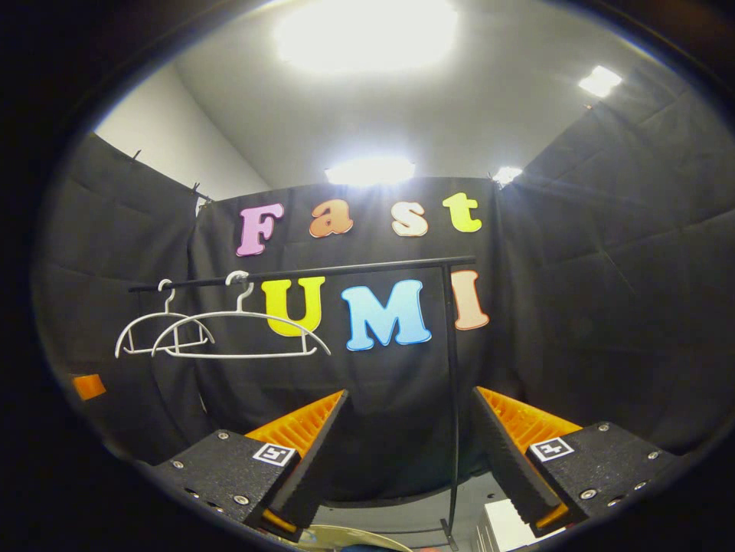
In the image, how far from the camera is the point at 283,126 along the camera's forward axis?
2.128 metres

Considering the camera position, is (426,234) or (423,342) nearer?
(423,342)

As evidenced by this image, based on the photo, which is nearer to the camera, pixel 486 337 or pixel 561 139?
pixel 561 139

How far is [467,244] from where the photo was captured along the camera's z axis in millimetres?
1151

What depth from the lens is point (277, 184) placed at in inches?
135.01

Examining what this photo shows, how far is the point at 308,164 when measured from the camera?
3.016m

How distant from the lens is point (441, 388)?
0.905 meters

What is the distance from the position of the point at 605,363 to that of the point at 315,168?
12.127 feet

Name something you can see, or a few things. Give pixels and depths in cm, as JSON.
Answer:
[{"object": "rail", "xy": [301, 274], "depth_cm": 46.7}]

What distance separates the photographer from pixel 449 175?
331.7cm

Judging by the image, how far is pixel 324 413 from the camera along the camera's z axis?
11.9 cm

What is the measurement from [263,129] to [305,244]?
2073 mm

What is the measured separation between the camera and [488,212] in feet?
3.962

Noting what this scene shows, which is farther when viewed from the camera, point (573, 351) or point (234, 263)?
point (234, 263)

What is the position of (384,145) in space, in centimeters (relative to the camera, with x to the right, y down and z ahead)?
(14.1, -183.4, 265.0)

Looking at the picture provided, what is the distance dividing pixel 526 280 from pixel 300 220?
3.913 feet

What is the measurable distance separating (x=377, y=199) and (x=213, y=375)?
136.1cm

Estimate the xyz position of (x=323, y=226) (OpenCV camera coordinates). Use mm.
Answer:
(-237, -291, 1256)
